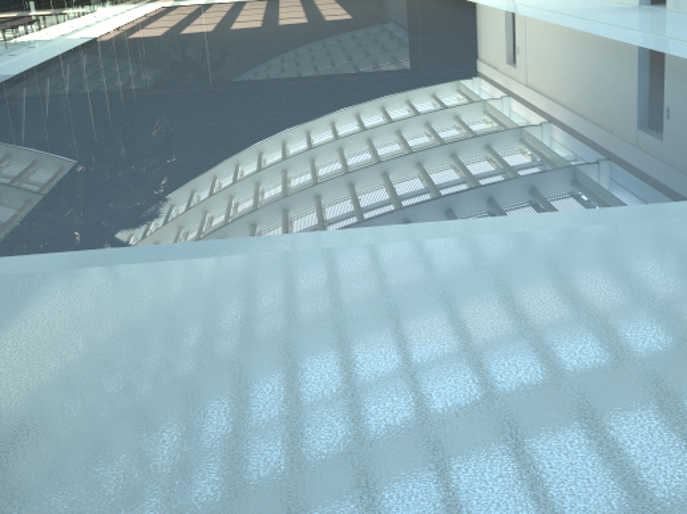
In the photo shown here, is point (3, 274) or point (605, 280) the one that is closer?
point (605, 280)

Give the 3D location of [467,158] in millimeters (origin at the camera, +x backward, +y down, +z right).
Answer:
(-8448, -691, 890)

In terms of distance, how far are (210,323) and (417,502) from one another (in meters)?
1.96

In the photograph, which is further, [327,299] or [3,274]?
[3,274]

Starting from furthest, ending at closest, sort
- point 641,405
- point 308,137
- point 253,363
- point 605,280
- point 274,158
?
1. point 308,137
2. point 274,158
3. point 605,280
4. point 253,363
5. point 641,405

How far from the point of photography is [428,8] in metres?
28.1

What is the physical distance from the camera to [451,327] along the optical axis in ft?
14.9

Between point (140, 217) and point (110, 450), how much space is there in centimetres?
380

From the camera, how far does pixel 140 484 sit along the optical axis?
336cm

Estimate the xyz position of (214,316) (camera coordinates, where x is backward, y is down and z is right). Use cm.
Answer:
(-494, 26, -54)

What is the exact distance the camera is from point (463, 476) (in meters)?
3.22

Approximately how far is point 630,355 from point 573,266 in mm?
1240

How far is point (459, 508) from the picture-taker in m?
3.03

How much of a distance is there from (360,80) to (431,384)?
33.9 ft

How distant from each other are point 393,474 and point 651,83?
942 cm

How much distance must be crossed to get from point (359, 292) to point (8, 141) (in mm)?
6734

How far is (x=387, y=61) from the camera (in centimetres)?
1600

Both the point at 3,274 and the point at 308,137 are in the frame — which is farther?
the point at 308,137

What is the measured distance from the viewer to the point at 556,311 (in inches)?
183

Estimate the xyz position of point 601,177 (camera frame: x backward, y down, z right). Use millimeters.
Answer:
(-7452, -501, 1646)

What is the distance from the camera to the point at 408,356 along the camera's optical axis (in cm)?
426

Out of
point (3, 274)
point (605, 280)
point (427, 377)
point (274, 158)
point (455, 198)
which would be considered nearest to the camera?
point (427, 377)

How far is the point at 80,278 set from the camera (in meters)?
5.75
